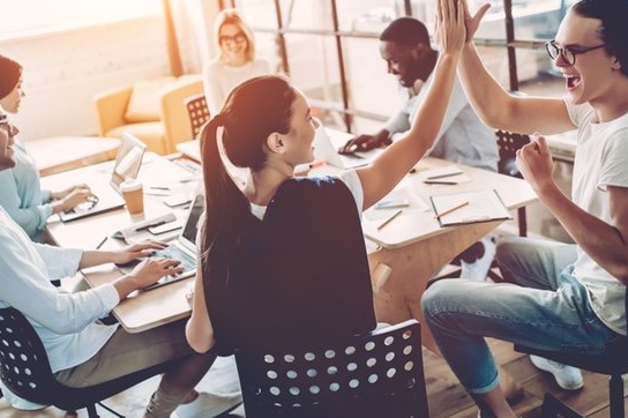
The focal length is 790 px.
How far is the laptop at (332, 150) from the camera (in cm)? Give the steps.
Opposite edges: (313, 144), (367, 161)
Real size ≈ 21.0 cm
Size in pixels = √((367 - 313)² + (161 - 144)²) = 57 px
Distance from the camera = focal length · real size / size in pixels = 790 · 21.0 / 57 = 291.1 cm
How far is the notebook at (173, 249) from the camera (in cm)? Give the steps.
Opposite edges: (202, 195), (147, 290)
Real size ≈ 33.2 cm
Size in pixels = √((202 - 147)² + (290 - 195)²) = 110 px
Distance from the camera = focal length · real size / size in pixels = 790 · 33.2 / 110 = 238.4 cm
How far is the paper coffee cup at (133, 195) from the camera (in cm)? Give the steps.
Opposite edges: (131, 180), (135, 216)
Real size ≈ 12.8 cm
Size in pixels = √((135 - 131)² + (216 - 180)²) = 36 px
Distance from the camera = focal length · real size / size in pixels = 790 · 12.8 / 36 = 280.9 cm
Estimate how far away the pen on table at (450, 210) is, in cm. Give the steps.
Opposite edges: (436, 218), (468, 201)
Real size ≈ 11.5 cm
Size in pixels = √((468 - 436)² + (218 - 201)²) = 36 px
Distance from the camera = focal length · real size / size in pixels = 790 · 11.5 / 36 = 252.4 cm
